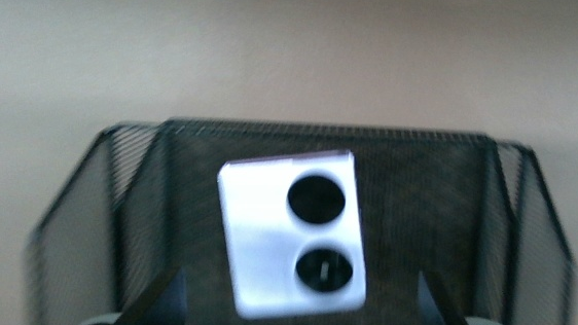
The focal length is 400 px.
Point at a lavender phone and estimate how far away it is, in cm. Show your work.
Pixel: (299, 291)
Edge pixels: (227, 242), (360, 229)
Size in the image = √((360 - 227)² + (242 - 229)²) = 134 px
Real size ≈ 7.2 cm
Depth = focal length · real size / size in the image = 400 · 7.2 / 134 = 21.5 cm
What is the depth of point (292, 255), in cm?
21.4
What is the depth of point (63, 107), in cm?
30.0
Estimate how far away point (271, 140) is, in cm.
29.3
